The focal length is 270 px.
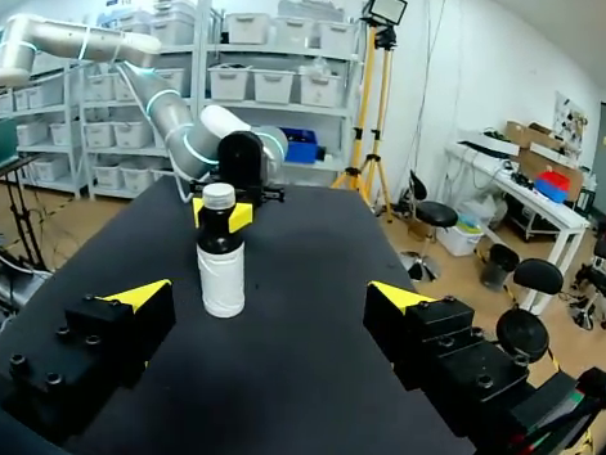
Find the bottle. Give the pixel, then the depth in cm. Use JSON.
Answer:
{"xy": [221, 267], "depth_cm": 33.9}

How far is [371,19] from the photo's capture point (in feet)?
4.271

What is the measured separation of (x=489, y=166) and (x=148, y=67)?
2.236 m

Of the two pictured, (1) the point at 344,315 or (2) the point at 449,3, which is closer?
(1) the point at 344,315

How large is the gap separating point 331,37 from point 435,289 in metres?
1.891

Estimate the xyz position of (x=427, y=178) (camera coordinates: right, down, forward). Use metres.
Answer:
(1.331, -0.481, 2.623)

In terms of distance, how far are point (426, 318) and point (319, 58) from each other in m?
1.812

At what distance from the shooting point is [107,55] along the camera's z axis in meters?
0.470

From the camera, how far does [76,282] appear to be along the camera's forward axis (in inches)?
13.97

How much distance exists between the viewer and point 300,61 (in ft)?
6.265

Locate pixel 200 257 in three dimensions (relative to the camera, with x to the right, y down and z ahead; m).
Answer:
(-0.135, 0.043, 0.341)

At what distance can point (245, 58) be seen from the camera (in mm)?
1892

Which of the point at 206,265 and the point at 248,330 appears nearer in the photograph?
the point at 206,265

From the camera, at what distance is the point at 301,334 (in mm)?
379

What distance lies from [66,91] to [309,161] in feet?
7.498

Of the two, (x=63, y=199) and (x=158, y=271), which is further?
(x=63, y=199)

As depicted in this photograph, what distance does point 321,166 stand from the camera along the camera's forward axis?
6.543 feet

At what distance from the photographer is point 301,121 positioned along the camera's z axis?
7.369 feet
